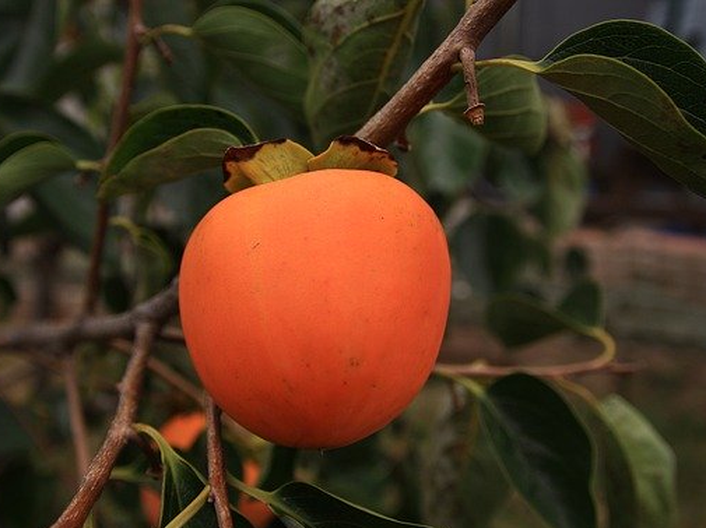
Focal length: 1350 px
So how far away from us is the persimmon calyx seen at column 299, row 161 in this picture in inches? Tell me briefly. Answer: 14.4in from the camera.
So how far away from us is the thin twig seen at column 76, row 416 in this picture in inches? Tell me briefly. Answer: 18.7in from the camera.
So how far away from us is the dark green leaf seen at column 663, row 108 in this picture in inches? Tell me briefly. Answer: 13.4in from the camera.
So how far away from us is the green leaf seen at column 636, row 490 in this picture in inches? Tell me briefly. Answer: 19.0in from the camera.
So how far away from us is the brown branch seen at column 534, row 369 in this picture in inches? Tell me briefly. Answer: 19.4in from the camera.
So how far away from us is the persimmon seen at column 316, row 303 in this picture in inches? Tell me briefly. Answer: 13.0in from the camera.
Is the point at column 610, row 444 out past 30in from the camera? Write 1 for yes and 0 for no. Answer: 0
